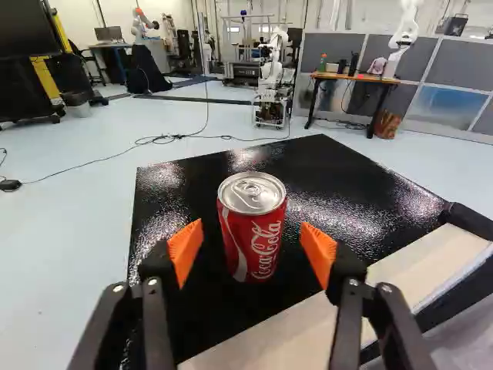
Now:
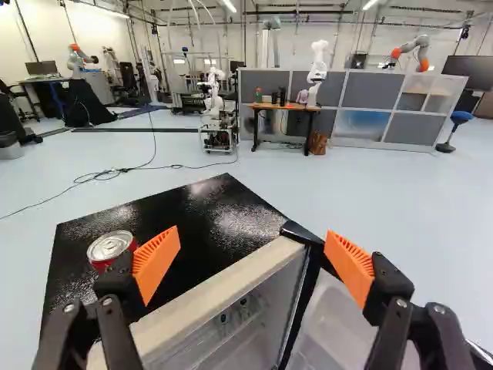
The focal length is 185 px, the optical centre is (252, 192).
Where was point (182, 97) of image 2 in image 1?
[235, 67]
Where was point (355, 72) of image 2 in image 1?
[450, 40]
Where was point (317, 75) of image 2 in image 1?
[405, 37]
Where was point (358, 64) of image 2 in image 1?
[455, 30]
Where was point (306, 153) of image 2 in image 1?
[369, 136]
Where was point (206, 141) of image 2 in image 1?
[257, 113]
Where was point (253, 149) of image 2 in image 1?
[306, 127]
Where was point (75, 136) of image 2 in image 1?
[136, 102]
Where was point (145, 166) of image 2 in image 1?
[197, 134]
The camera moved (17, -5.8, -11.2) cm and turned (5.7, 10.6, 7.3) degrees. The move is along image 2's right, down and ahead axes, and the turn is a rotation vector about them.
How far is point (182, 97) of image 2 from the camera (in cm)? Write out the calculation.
In image 1: (235, 67)
Lens distortion: small
With the camera's turn undone = (235, 67) rotated by (-5.7, -10.6, -7.3) degrees = (187, 93)
Disparity in x = 187 − 182 = 5 px, too small to triangulate
Estimated depth ≈ 537.0 cm
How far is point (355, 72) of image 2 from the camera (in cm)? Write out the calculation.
In image 1: (450, 40)
Lens distortion: too large to triangulate
Estimated depth ≈ 287.1 cm
